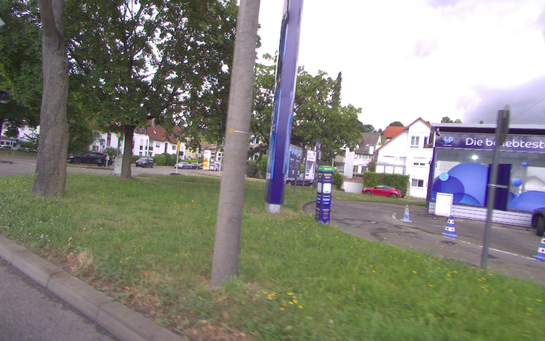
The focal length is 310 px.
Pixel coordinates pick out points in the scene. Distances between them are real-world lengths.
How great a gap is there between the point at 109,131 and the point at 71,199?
23.9 ft

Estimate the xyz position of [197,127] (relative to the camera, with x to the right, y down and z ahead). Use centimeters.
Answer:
(-313, -174, 1307)

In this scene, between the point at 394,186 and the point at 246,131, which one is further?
the point at 394,186

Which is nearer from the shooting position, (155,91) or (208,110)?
(208,110)

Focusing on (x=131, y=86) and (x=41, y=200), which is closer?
(x=41, y=200)

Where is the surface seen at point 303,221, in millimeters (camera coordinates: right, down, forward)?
(768, 1217, 7579)

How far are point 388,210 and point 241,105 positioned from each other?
12918 millimetres

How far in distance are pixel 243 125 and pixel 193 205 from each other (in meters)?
5.77

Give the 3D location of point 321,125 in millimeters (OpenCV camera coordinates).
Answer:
(3294, -2868, 20431)

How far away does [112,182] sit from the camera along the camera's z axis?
12473 mm

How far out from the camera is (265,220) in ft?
25.0

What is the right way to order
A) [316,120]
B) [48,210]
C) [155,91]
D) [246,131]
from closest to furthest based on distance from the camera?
[246,131], [48,210], [155,91], [316,120]

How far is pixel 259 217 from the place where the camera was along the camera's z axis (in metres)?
7.68

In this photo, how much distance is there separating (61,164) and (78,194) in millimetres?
884

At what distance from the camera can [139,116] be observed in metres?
11.2

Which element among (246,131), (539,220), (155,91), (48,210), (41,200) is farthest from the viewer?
(155,91)

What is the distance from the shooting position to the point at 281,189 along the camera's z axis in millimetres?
8805

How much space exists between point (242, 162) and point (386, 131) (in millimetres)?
44136

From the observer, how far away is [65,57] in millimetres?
7500

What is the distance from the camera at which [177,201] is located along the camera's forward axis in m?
9.59

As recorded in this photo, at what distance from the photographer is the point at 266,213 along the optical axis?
880 cm

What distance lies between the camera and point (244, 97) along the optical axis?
11.3 ft

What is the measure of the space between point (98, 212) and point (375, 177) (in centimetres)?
3300
